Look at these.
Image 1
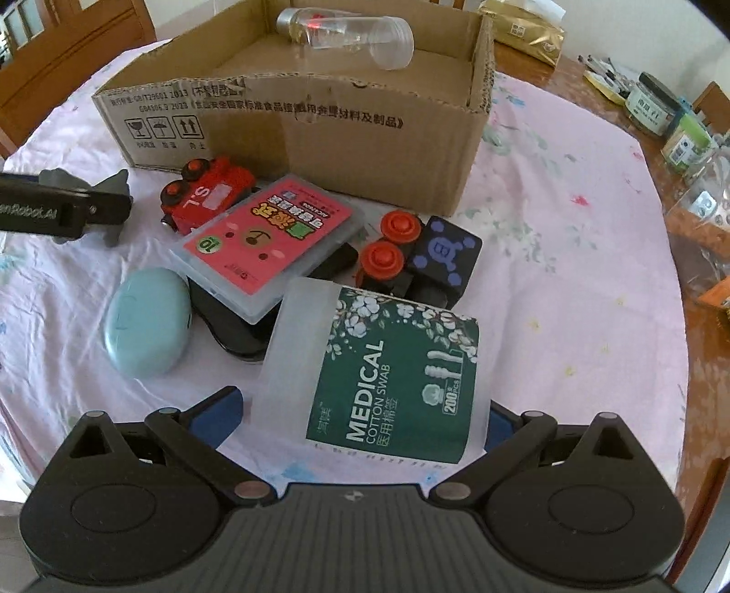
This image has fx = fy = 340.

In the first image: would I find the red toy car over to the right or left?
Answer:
left
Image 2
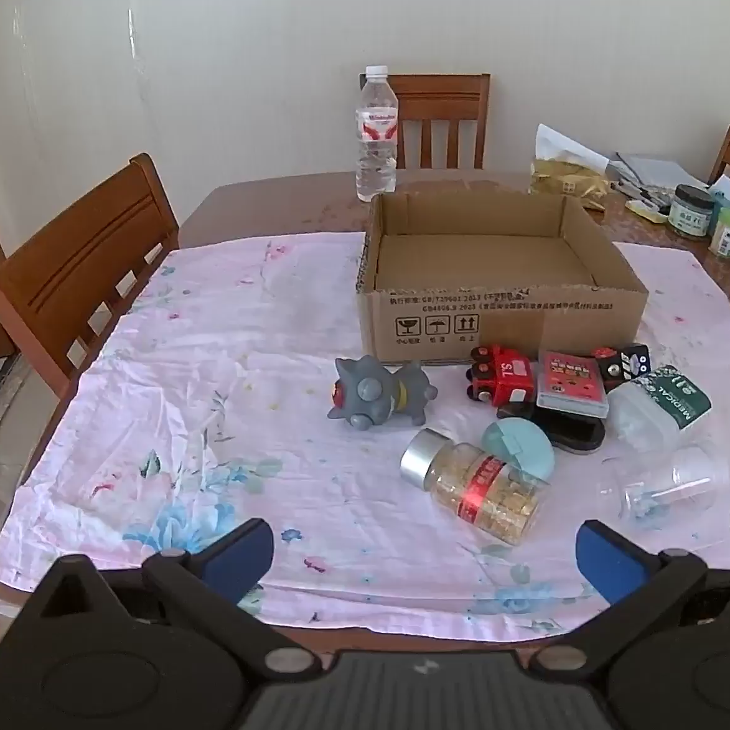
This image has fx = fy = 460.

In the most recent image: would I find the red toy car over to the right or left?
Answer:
right
